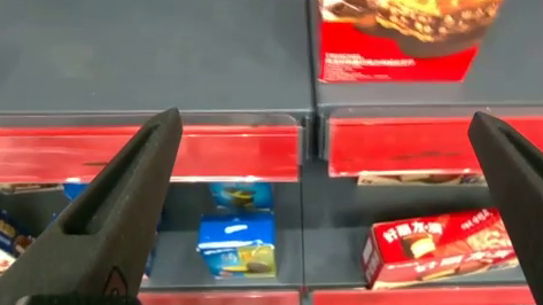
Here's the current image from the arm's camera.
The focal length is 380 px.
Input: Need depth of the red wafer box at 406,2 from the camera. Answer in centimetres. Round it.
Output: 18 cm
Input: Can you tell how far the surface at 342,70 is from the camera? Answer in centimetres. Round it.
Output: 22 cm
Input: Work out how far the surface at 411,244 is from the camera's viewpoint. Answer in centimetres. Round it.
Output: 45 cm
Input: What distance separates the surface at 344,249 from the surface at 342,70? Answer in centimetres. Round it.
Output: 39 cm
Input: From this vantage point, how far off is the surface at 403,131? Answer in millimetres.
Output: 216 mm
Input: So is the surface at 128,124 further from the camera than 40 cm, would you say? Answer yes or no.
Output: no
